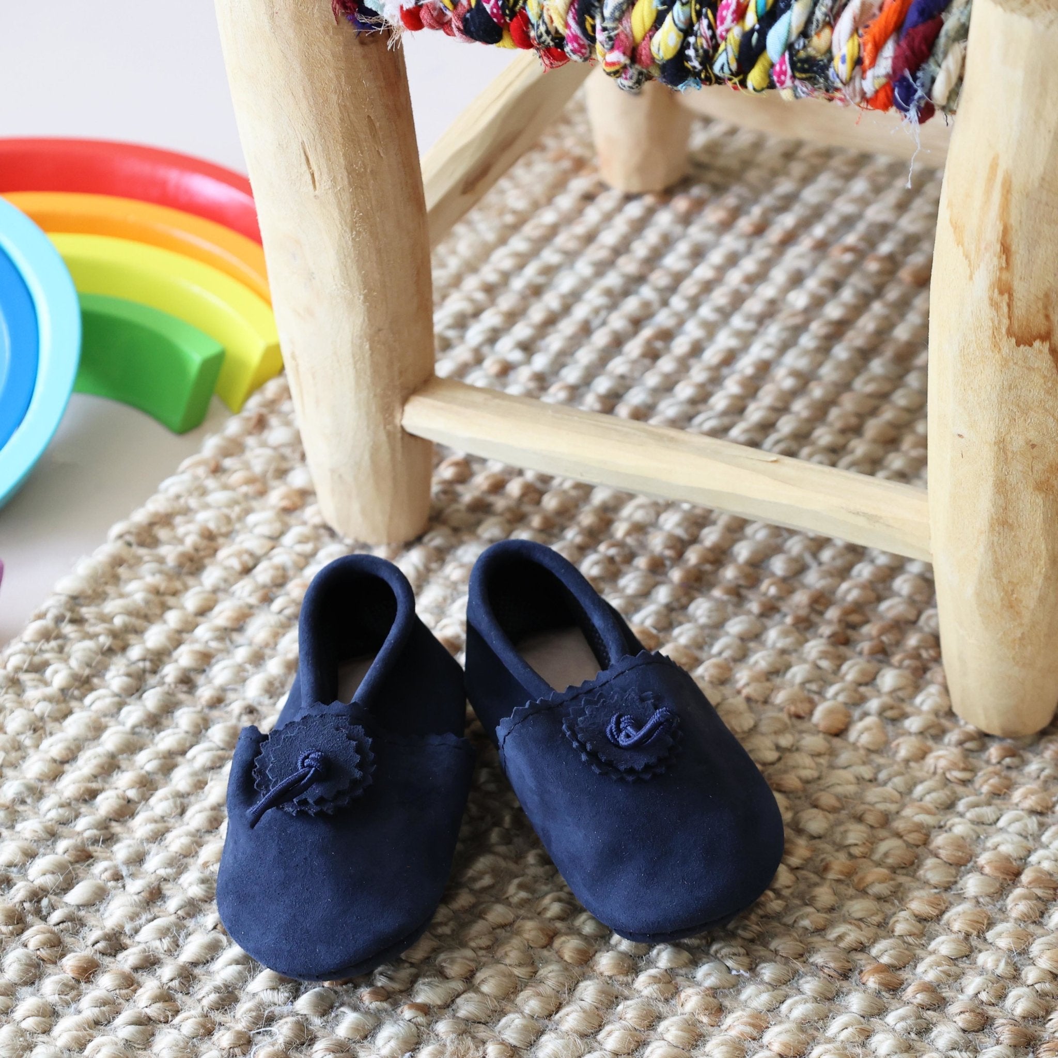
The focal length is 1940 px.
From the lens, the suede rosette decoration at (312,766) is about 19.0 inches away.
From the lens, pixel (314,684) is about 20.0 inches away.
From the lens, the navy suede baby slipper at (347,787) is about 19.1 inches away.
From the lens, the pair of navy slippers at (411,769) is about 19.8 inches away.
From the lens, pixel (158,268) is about 25.8 inches away.
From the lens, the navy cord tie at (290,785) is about 18.9 inches away.
